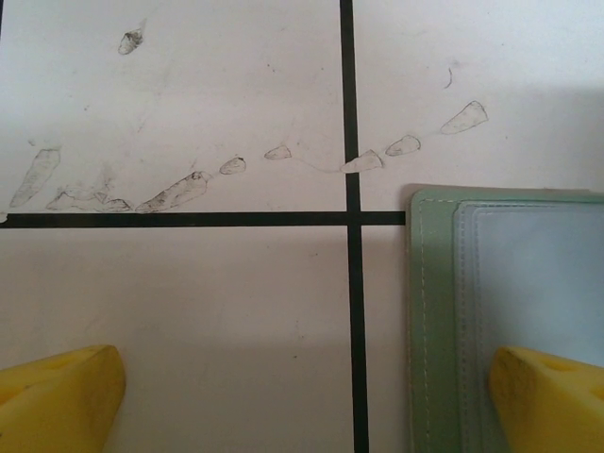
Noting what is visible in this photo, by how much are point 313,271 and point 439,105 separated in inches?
2.42

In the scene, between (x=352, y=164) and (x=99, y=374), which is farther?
(x=352, y=164)

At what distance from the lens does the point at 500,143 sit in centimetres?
11.0

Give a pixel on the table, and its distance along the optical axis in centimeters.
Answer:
[190, 312], 9.8 centimeters

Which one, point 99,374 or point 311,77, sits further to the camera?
point 311,77

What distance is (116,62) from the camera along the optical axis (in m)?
0.10

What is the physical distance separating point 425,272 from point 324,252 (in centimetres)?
2.8

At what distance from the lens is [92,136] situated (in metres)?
0.10

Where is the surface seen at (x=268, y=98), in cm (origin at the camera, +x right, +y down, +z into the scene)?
(-0.9, -3.7, 10.6)

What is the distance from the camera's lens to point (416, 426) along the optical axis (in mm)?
97

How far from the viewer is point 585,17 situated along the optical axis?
0.383 feet

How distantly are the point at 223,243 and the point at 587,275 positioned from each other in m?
0.10

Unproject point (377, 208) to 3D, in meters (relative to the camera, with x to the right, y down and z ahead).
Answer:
(0.022, -0.006, 0.105)

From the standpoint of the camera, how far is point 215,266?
10.0cm

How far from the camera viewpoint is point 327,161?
0.345ft

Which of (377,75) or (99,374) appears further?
(377,75)

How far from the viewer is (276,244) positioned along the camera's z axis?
10.2cm

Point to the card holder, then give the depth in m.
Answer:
(434, 312), 0.101 m
